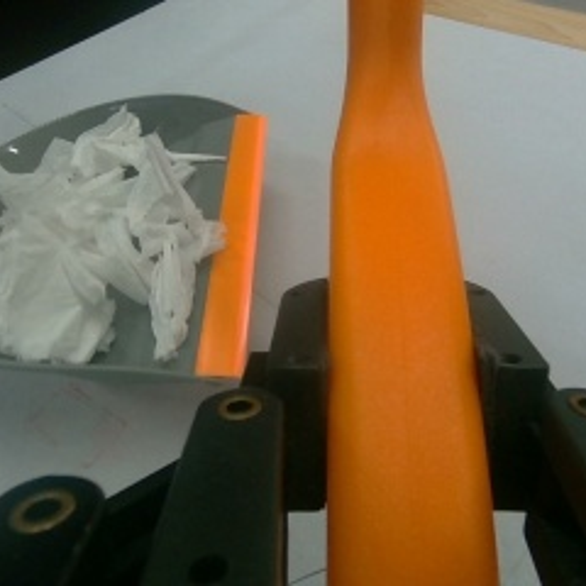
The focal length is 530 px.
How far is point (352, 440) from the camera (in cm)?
7.7
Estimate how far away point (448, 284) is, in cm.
9.0
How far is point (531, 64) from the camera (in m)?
0.372
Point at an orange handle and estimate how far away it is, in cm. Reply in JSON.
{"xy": [406, 491], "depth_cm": 7.2}
